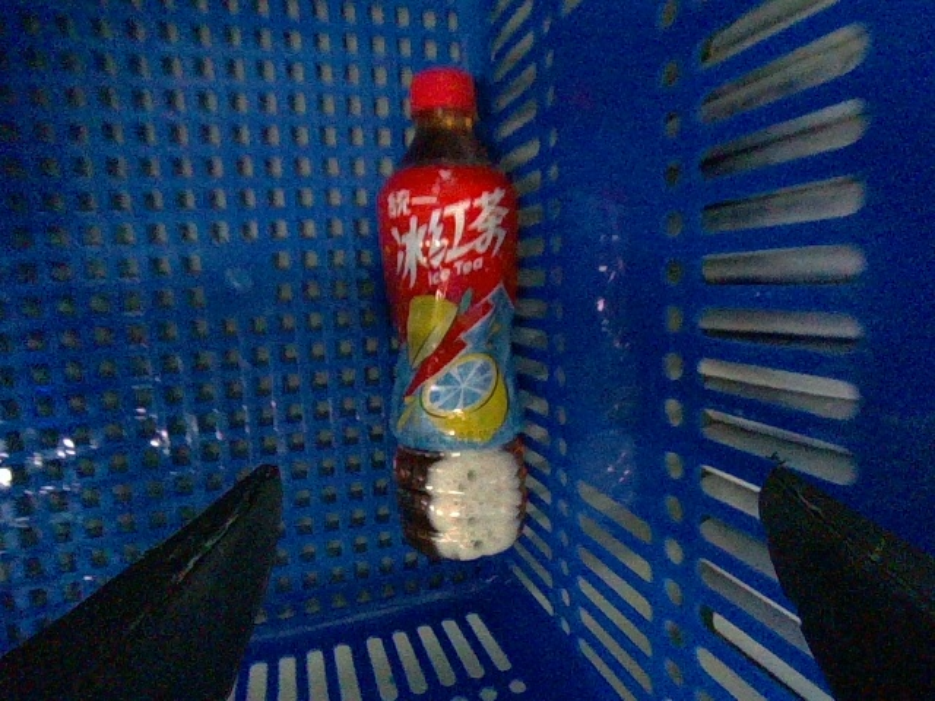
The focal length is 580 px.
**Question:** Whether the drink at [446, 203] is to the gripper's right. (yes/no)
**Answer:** No.

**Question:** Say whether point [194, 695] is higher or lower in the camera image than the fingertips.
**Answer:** Lower.

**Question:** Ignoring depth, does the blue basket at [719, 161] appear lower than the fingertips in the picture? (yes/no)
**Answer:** No.

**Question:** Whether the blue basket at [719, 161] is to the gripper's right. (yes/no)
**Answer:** Yes.

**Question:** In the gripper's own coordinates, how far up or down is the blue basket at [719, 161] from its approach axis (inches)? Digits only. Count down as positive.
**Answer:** -1.4

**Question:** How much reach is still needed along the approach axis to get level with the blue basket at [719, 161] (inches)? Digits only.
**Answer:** 3.6

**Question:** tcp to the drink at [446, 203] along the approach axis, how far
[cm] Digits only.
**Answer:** 16.7

